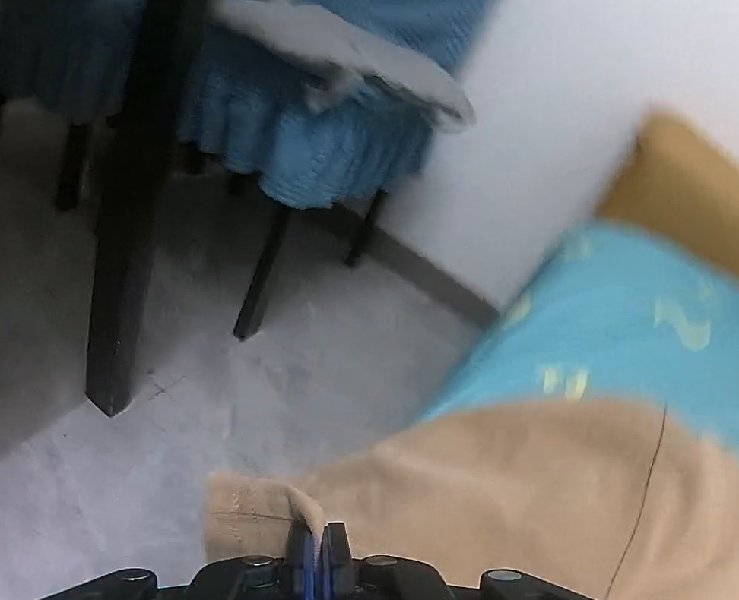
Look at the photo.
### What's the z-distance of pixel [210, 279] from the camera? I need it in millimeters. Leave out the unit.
918

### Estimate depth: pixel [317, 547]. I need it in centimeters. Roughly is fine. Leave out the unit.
12

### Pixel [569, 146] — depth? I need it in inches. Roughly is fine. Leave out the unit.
37

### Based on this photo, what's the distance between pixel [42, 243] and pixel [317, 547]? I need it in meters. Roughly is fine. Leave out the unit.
0.87

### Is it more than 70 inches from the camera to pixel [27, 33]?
No.

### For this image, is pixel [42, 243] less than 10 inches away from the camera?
No.

